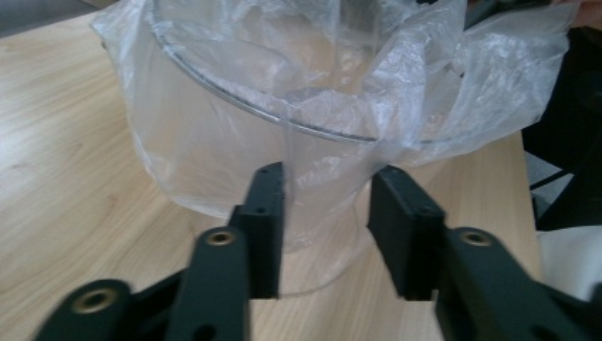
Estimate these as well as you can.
How do the surface at 504,151 and the surface at 384,287 compare, which is closer to the camera?
Answer:
the surface at 384,287
Between the surface at 51,178 and the surface at 56,266, which is at greater depth?
Answer:
the surface at 51,178
i need the depth for the surface at 340,318
Measure in m.
Answer:
about 0.213 m
Find the distance between the surface at 84,239 and the camera. Measure in m.
Answer:
about 0.210 m
Estimate the camera's range to the surface at 31,240. Measure in m.
Answer:
about 0.202 m
